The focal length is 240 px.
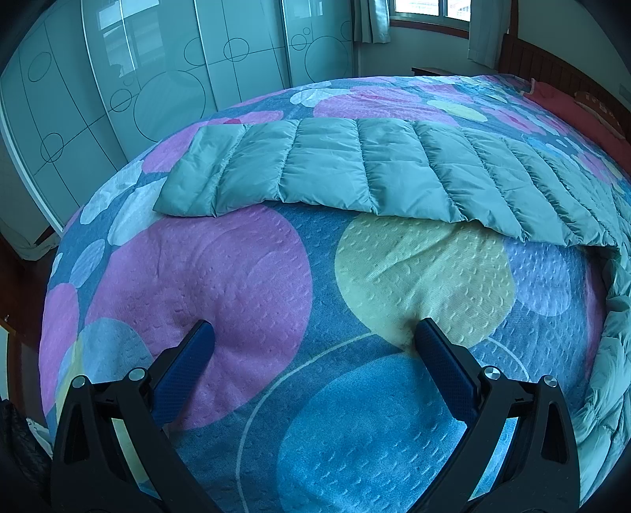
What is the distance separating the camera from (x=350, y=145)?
0.555 feet

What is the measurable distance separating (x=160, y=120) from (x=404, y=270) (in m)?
1.727

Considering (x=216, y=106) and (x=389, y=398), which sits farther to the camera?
(x=216, y=106)

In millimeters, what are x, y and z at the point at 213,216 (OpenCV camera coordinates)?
(-67, -26, 149)

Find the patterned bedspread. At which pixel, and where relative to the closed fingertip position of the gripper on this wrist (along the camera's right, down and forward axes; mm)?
(252, 276), offset (-32, -24, -11)

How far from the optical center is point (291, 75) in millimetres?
1525

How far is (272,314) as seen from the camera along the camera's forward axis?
0.107 metres

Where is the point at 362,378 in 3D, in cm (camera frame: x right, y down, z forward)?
(1.8, 4.9, 8.8)

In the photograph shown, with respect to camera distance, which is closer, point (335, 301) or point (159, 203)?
point (335, 301)

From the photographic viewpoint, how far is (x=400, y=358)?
0.091 m

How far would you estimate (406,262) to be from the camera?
118mm

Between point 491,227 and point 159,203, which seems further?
point 159,203

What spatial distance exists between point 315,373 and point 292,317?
2.7 centimetres

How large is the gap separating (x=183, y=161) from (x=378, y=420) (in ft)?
0.702

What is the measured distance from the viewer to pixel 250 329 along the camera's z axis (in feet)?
0.337

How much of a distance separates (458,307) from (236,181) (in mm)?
147

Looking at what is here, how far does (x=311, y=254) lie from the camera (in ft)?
0.410

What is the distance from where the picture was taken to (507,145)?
172mm
